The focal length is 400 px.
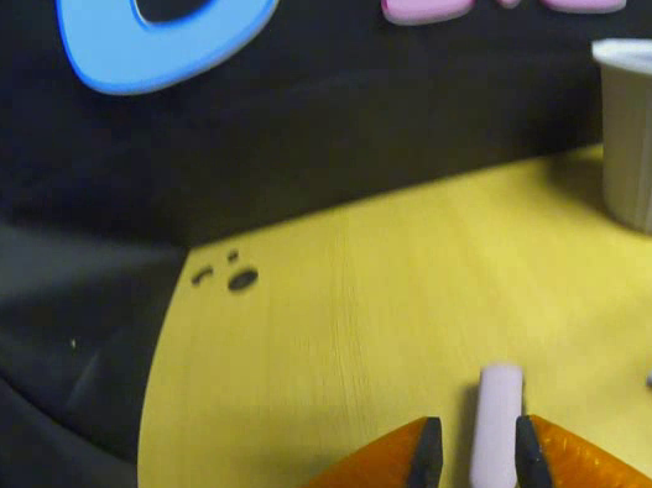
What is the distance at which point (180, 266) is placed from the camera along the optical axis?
67.2 centimetres

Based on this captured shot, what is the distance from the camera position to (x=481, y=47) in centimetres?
41.0

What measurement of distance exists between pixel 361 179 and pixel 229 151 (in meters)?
0.196

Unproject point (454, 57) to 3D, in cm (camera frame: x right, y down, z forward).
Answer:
(14.1, -26.7, 42.5)

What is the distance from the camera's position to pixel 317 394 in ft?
1.245

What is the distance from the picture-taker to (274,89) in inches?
18.18

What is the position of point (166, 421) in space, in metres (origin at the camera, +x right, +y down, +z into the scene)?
(-0.217, 0.233, 0.414)

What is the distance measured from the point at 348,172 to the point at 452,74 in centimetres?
20.9

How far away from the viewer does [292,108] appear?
481 mm

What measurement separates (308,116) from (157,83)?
8.25 inches

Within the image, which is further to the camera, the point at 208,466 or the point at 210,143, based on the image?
the point at 210,143

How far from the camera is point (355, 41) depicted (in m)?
0.417

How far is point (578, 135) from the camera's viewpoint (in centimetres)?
48.5

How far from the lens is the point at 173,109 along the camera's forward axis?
47.1 centimetres

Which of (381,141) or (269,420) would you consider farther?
(381,141)

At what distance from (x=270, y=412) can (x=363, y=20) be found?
49.6 cm
